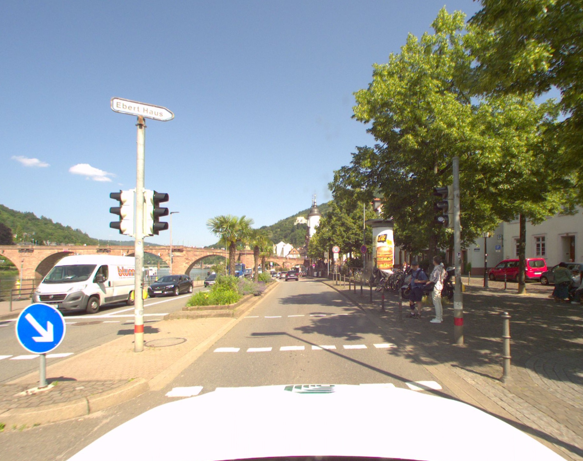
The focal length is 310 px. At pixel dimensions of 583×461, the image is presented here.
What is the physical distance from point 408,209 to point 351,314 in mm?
4941

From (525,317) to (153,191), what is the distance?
9.54m

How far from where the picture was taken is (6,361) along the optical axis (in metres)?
5.69

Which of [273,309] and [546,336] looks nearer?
[546,336]

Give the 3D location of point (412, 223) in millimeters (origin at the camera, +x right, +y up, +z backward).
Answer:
(4557, 257, -11539)

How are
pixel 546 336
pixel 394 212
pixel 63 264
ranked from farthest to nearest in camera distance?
1. pixel 63 264
2. pixel 394 212
3. pixel 546 336

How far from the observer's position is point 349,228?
111ft

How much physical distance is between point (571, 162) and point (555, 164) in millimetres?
258

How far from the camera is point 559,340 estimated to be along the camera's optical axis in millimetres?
5511

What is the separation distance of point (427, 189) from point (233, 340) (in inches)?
303

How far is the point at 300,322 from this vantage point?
852 cm

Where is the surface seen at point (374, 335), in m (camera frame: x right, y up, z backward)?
(1.83, -2.27, -6.53)

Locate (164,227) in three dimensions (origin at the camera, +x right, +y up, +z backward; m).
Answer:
(-2.46, 0.03, -6.21)

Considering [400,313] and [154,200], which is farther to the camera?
[400,313]

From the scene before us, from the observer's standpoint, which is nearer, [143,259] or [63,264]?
[143,259]

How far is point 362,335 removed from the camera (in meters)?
6.44

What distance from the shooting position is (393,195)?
428 inches

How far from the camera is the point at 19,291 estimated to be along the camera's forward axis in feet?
55.8

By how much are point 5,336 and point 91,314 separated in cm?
410

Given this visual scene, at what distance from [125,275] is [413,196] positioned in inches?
534

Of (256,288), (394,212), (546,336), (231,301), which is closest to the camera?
(546,336)

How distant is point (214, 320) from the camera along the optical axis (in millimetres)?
9292

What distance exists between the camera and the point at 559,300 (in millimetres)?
11323
